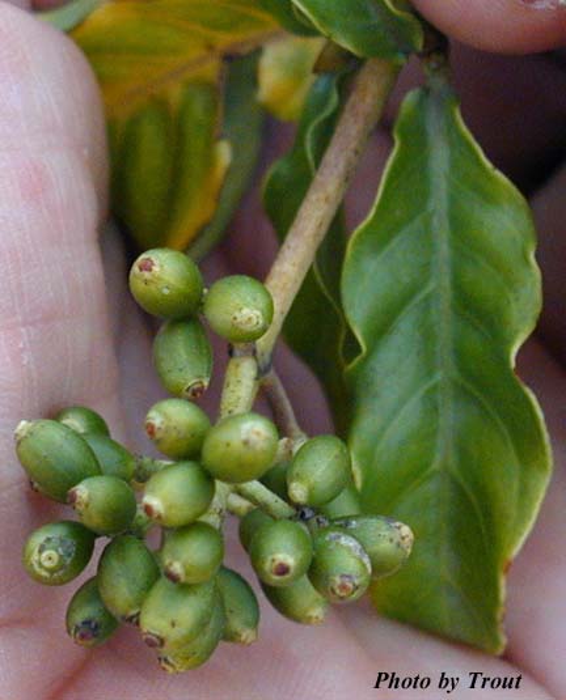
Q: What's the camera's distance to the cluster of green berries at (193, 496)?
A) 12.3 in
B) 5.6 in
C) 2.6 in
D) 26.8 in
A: B
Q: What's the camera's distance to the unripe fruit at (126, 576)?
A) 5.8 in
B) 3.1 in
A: A
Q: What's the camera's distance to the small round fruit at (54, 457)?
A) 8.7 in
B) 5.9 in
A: B
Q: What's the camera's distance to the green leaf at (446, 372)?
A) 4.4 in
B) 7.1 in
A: B
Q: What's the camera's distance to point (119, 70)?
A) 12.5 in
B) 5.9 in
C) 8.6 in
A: C
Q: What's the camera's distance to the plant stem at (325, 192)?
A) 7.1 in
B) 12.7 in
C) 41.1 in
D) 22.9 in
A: A
